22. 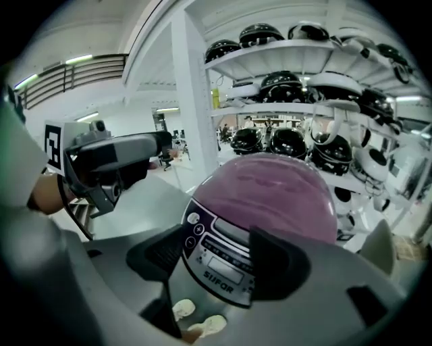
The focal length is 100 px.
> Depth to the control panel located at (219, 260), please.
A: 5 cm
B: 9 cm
B
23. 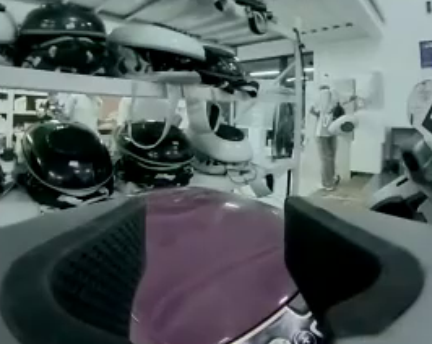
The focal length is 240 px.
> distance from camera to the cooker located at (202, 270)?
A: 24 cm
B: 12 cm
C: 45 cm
A
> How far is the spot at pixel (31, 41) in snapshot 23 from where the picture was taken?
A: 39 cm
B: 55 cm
B
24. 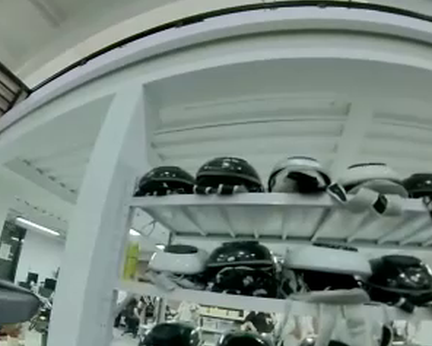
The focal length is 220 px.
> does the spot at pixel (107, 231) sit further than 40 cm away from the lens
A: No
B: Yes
B
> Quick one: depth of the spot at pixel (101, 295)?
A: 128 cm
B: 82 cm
B
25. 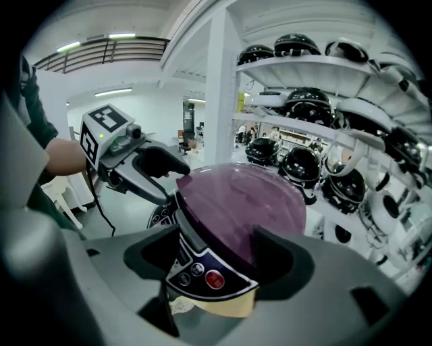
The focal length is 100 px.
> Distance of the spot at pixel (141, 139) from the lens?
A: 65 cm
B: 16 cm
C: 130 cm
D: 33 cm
B
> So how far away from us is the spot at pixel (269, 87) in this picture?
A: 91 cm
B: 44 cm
A
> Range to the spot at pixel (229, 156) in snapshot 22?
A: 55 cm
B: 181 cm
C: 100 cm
C
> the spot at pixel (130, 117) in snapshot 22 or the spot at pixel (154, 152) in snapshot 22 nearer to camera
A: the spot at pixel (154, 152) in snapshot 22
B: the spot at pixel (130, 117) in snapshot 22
A
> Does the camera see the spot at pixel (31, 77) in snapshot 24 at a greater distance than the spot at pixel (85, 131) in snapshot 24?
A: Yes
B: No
A
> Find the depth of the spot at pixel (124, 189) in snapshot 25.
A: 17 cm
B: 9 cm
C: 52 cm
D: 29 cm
A
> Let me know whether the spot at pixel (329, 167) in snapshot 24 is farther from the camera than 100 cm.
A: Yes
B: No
A
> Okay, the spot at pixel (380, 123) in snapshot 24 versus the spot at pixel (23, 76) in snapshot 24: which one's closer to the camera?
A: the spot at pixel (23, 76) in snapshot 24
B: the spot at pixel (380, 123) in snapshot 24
B
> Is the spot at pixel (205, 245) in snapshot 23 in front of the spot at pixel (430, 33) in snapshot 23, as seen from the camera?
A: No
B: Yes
B
